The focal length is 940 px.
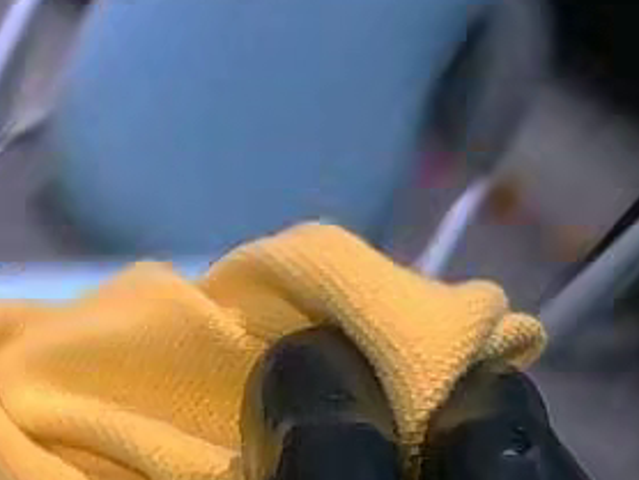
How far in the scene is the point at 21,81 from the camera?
83.4 cm

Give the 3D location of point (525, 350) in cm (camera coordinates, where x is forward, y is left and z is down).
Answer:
(10.0, -2.2, 1.2)

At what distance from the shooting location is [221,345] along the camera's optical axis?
0.106m

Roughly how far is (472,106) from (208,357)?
783mm

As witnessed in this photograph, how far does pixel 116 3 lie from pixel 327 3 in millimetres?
170

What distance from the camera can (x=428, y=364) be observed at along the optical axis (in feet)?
0.260

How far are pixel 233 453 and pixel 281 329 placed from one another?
0.015 meters

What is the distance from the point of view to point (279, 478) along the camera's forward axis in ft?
0.220

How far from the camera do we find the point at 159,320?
0.113m

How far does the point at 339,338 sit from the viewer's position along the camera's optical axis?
3.37 inches

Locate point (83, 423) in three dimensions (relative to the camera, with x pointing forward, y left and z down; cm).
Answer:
(11.1, 2.9, 2.3)

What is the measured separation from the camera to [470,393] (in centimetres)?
7.7

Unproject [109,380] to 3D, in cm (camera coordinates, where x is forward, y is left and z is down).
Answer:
(11.6, 2.7, 1.8)

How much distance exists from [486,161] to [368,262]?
79.7 centimetres

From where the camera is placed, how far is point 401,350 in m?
0.080

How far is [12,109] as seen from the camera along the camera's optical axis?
0.843m

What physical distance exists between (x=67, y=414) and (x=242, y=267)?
1.15 inches
